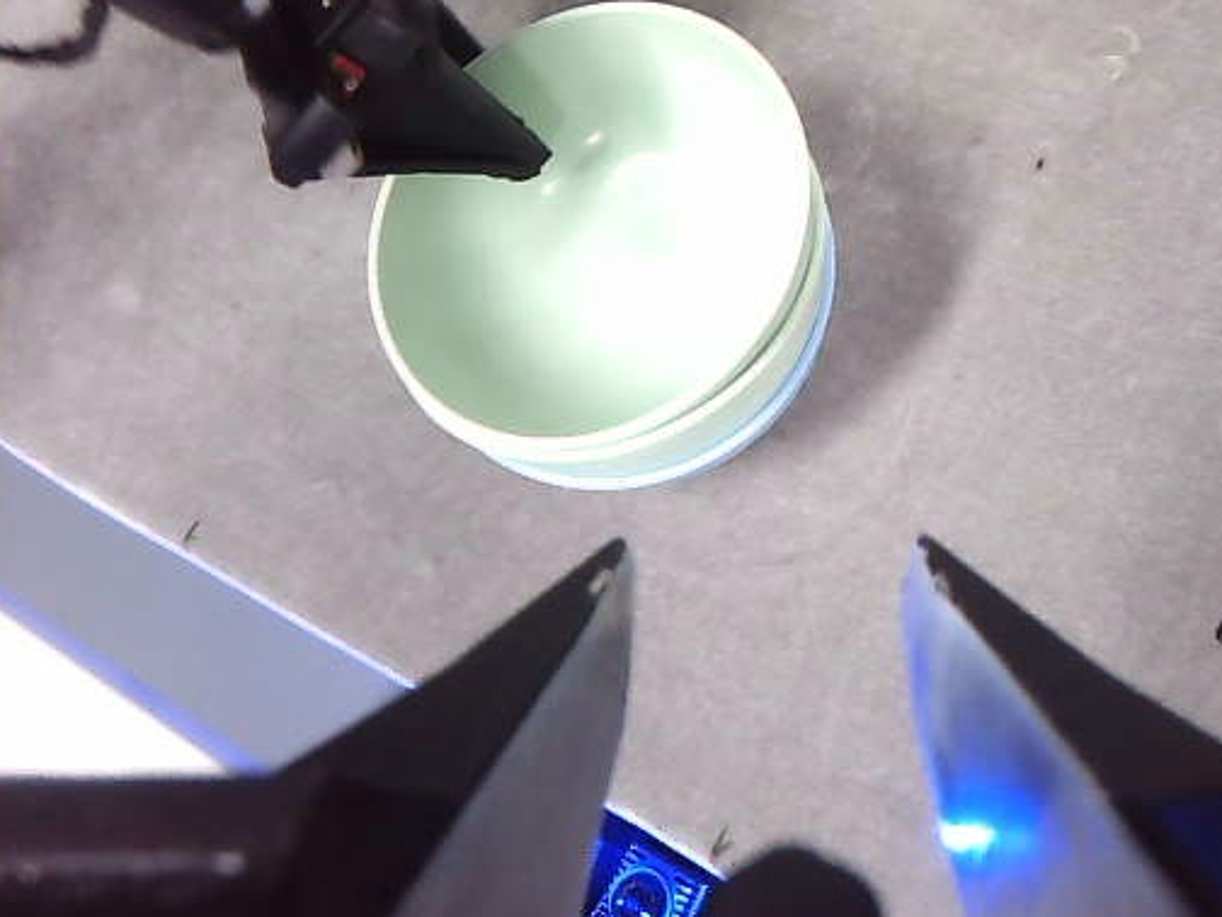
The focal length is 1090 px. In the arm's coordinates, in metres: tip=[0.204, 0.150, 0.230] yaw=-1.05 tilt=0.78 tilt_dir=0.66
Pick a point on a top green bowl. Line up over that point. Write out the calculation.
Top green bowl: pixel (563, 309)
Where the gripper would land: (868, 719)
Gap right in the image ≈ -0.097 m
Gap up in the image ≈ 0.129 m
Image right, in the arm's axes = (cos(yaw), sin(yaw)) = (cos(-1.05), sin(-1.05)) = (0.498, -0.867)
Image up, in the arm's axes = (-sin(yaw), cos(yaw)) = (0.867, 0.498)
Move = gap right · image right + gap up · image up = -0.097 · (0.498, -0.867) + 0.129 · (0.867, 0.498) = (0.064, 0.148) m
New position = tip + move = (0.204, 0.150) + (0.064, 0.148) = (0.268, 0.298) m
Distance to move = √(0.064² + 0.148²) = 0.161 m
Lined up to begin with (within 0.02 m)? 0.161 ≥ 0.02, so no
